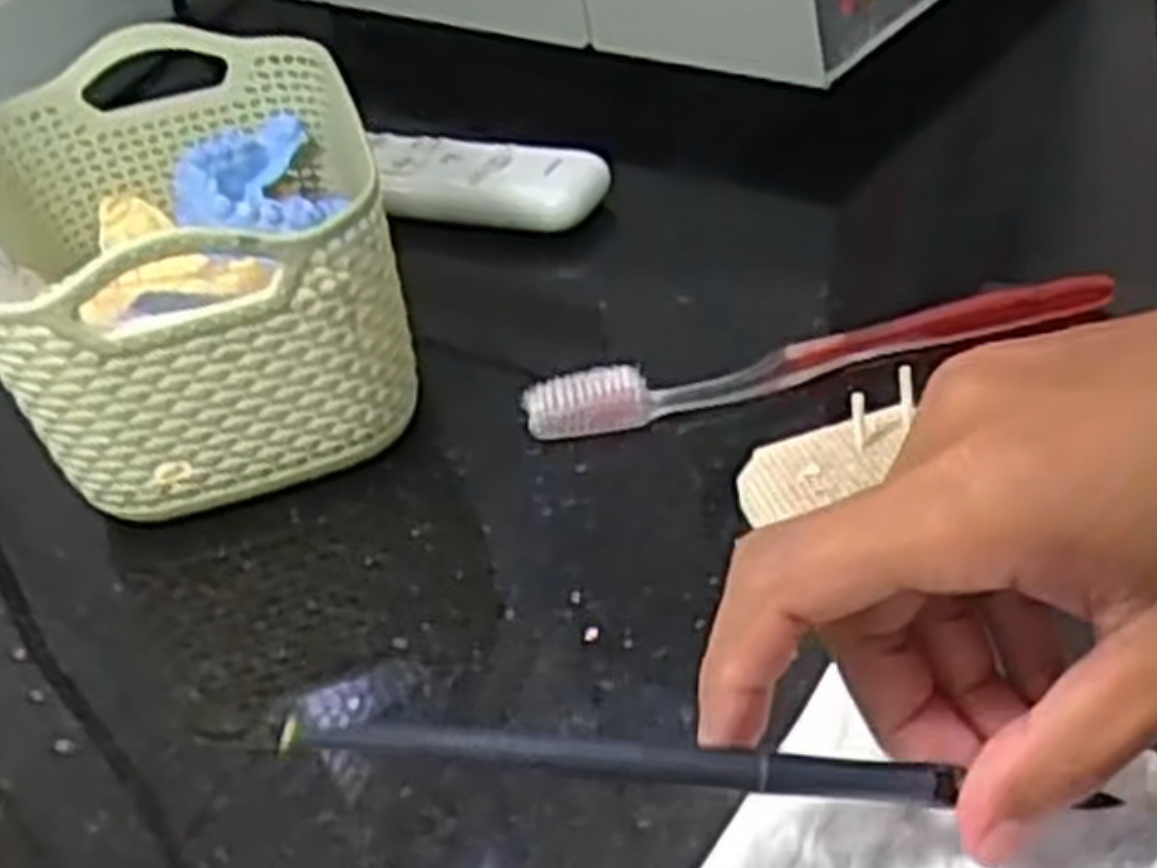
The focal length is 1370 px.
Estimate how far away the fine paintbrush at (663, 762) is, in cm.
25.5
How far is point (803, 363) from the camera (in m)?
0.420
